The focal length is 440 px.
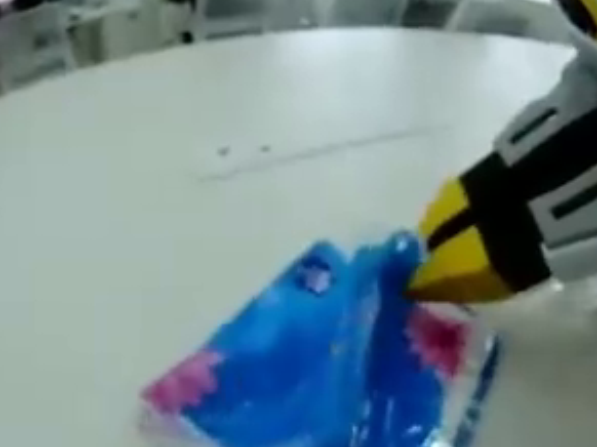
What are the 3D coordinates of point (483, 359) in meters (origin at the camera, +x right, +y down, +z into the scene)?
(0.085, 0.058, 0.179)

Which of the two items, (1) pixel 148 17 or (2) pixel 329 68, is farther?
(1) pixel 148 17

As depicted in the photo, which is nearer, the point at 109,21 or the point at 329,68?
the point at 329,68

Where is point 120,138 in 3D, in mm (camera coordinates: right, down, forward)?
(-173, -90, 402)

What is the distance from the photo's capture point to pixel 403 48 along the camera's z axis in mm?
810

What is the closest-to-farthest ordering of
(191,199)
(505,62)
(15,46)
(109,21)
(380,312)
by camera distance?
(380,312)
(191,199)
(505,62)
(15,46)
(109,21)

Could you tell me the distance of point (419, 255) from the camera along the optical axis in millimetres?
180

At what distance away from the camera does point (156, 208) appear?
0.285m

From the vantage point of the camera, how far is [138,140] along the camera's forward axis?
392mm

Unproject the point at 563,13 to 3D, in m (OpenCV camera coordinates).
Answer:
(0.086, -0.074, 0.112)

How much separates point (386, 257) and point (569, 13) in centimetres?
11.9

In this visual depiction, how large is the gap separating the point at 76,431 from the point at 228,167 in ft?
0.754

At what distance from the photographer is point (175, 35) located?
8.617 ft

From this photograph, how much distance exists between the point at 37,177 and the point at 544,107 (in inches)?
15.00

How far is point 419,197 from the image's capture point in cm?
29.8

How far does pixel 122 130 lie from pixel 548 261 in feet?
1.335

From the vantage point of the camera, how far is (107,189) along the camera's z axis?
0.311m

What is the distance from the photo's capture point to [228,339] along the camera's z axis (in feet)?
0.515

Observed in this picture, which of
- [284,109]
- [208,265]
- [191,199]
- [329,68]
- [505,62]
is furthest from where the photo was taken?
[505,62]

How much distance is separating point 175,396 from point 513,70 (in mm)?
873

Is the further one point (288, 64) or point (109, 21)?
point (109, 21)

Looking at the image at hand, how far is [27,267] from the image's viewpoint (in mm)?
234

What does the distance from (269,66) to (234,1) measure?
2070 mm
